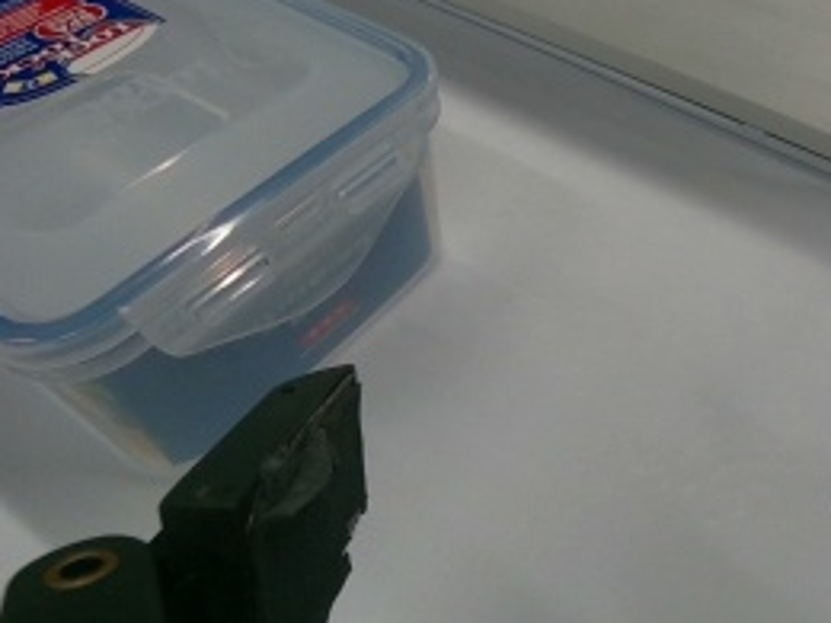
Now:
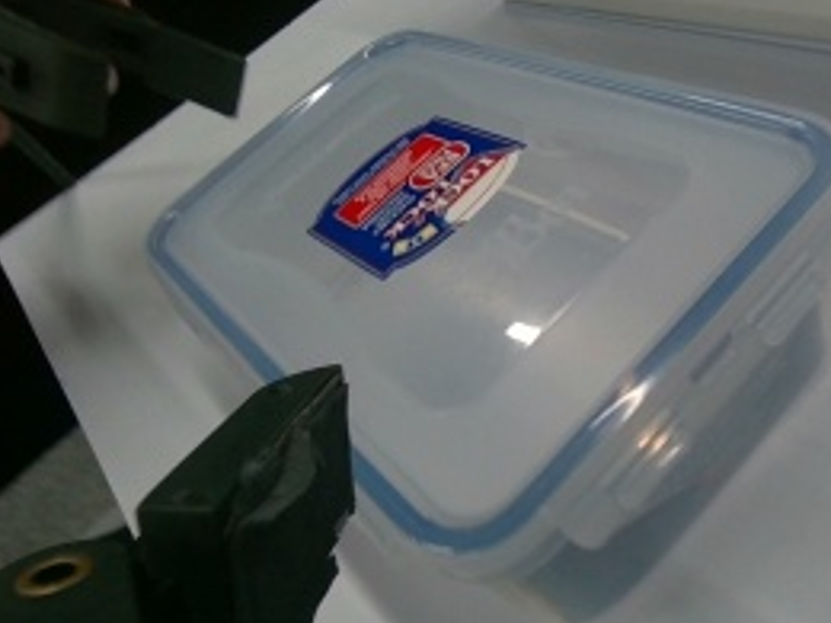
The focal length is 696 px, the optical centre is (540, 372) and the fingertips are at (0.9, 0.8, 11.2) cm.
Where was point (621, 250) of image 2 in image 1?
[221, 127]
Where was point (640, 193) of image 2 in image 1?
[254, 82]
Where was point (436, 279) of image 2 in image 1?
[45, 121]
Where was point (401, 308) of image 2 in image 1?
[2, 141]
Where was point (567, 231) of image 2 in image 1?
[176, 103]
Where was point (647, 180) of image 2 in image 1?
[262, 72]
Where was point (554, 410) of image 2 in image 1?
[142, 239]
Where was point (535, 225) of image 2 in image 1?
[158, 89]
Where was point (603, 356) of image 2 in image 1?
[193, 205]
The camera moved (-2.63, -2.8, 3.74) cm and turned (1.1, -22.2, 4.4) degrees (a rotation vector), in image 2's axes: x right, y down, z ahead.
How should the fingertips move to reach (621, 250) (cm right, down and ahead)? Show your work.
In image 1: (221, 127)
Lens distortion: small
Without the rotation = (221, 127) rotated by (-1.1, 22.2, -4.4) degrees = (496, 177)
Parallax in x = 496 - 621 = -125 px
Pixels from centre = 496 - 540 = -44 px
Depth = (focal length · move right - pixels from centre · move ahead) / parallax = (696 · (-2.63) - (-44) · 3.74) / (-125) = (-1830.48 - (-164.56)) / (-125) = -1665.92 / (-125) = 13.3 cm
Right of the camera = (x - centre x) · depth / focal length = (621 - 540) · 13.3 / 696 = 1.5 cm
Down from the camera = (y - centre y) · depth / focal length = (250 - 372) · 13.3 / 696 = -2.3 cm
From the fingertips = (right, down, depth) - fingertips = (1.5, -2.3, 13.3) - (0.9, 0.8, 11.2) = (0.6, -3.1, 2.1) cm
Between the fingers? no
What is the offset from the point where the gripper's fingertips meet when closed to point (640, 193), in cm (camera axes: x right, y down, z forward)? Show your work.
In image 1: (254, 82)
Lens distortion: small
Without the rotation = (254, 82) rotated by (-1.1, 22.2, -4.4) degrees = (520, 131)
Parallax in x = 520 - 640 = -120 px
Pixels from centre = 520 - 540 = -20 px
Depth = (focal length · move right - pixels from centre · move ahead) / parallax = (696 · (-2.63) - (-20) · 3.74) / (-120) = (-1830.48 - (-74.8)) / (-120) = -1755.68 / (-120) = 14.6 cm
Right of the camera = (x - centre x) · depth / focal length = (640 - 540) · 14.6 / 696 = 2.1 cm
Down from the camera = (y - centre y) · depth / focal length = (193 - 372) · 14.6 / 696 = -3.8 cm
From the fingertips = (right, down, depth) - fingertips = (2.1, -3.8, 14.6) - (0.9, 0.8, 11.2) = (1.2, -4.6, 3.4) cm
Between the fingers? no
